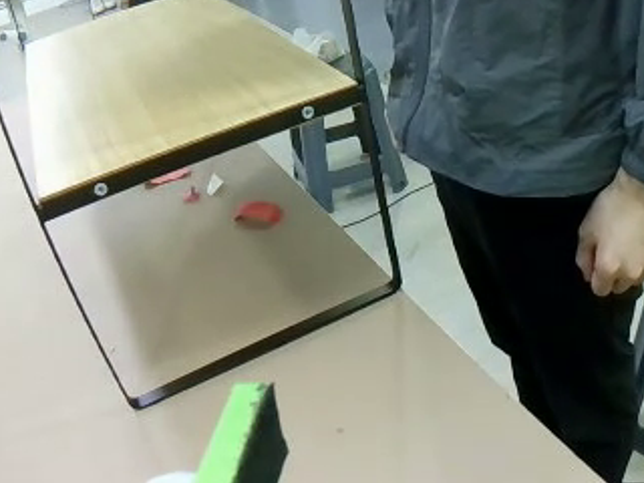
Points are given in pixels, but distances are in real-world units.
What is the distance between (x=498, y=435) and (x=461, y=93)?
327 mm

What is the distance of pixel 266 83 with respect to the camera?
1.569 feet

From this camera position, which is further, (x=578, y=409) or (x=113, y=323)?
(x=578, y=409)

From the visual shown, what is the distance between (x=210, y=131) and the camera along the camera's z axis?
0.43 m

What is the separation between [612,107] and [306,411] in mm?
353

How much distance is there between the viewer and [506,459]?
0.38 meters

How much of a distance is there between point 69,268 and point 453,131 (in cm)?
38.8

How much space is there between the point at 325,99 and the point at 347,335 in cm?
16.3

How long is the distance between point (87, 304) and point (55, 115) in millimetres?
173

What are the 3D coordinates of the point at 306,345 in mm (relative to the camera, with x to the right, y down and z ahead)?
(-11, 72, 508)

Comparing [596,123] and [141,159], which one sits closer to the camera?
[141,159]

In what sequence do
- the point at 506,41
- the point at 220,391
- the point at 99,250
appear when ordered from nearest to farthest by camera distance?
1. the point at 220,391
2. the point at 506,41
3. the point at 99,250

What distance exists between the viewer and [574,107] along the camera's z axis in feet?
1.88

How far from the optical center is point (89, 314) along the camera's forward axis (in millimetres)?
607

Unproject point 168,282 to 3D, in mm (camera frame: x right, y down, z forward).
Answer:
(-131, 36, 617)

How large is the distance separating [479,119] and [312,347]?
25.4 centimetres

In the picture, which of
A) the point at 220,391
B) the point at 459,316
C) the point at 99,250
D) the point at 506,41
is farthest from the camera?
the point at 459,316

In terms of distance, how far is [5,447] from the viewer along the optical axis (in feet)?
1.59

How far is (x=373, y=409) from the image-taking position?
0.44 m

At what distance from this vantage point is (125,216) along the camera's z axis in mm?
753

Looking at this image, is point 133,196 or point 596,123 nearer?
point 596,123

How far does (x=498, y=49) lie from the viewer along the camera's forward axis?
22.68 inches

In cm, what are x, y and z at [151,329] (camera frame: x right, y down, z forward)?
(-13.4, 6.9, 56.6)
